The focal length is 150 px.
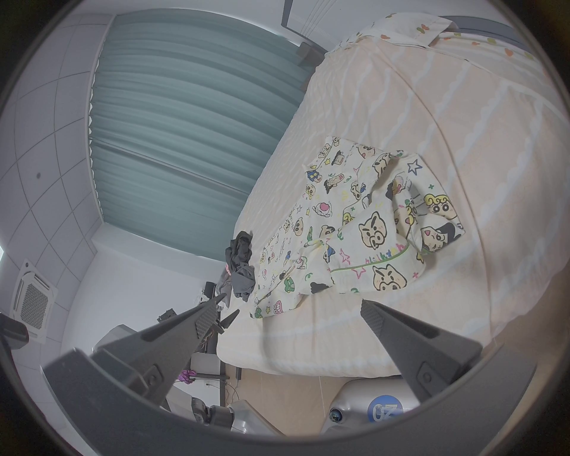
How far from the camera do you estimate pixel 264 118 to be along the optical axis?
1.34 meters

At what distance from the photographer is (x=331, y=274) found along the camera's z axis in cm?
25.0

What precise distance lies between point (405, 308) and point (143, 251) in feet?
10.66

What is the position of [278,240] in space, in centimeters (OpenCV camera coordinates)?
(-2.4, 4.6, 55.5)

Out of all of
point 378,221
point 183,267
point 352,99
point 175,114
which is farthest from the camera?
point 183,267

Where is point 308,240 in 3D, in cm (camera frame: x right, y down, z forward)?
(6.1, 3.3, 39.7)

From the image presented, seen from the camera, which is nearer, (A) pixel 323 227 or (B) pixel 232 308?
(A) pixel 323 227

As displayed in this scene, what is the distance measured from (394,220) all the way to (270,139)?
1.65m

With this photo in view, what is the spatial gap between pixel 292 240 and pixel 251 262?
40.6cm

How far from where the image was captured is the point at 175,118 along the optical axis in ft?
3.79

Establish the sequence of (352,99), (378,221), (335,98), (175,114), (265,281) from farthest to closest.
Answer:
(175,114) → (265,281) → (335,98) → (352,99) → (378,221)

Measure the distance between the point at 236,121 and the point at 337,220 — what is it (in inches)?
62.01

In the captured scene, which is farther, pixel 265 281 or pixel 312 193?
pixel 265 281

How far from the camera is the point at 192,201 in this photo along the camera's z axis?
1847 mm

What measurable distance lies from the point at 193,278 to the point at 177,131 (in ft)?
7.35

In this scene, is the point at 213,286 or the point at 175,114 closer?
the point at 175,114

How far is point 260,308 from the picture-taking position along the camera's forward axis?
461mm

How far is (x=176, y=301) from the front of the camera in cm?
201.1

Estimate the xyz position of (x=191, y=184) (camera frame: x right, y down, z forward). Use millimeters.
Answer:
(-1149, -533, 1696)

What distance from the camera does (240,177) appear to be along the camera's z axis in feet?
5.73

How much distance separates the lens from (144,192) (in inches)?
63.32

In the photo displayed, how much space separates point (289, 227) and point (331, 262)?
0.27 meters

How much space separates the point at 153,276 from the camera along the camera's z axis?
1973 mm
